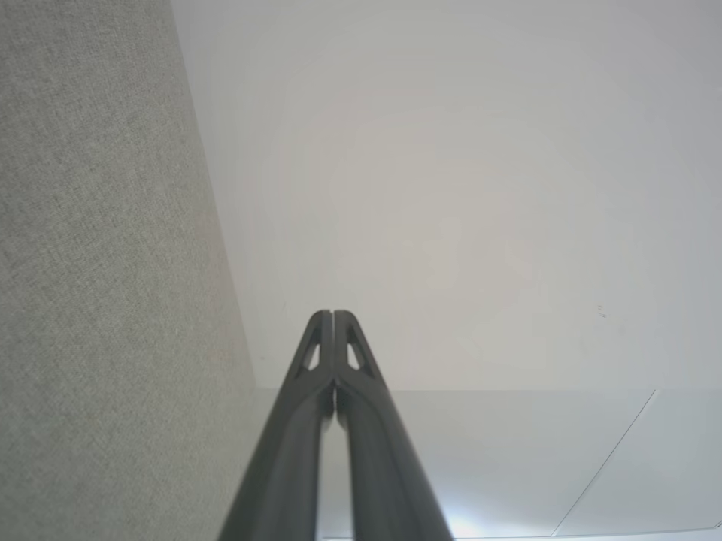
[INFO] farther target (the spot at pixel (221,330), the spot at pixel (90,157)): The spot at pixel (221,330)
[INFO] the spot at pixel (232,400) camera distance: 40.3 centimeters
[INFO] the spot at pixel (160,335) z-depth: 24.4 centimeters
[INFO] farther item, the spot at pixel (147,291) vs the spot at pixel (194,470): The spot at pixel (194,470)
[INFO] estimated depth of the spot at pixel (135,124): 21.9 centimeters
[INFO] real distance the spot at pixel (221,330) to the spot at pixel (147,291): 14.9 centimeters
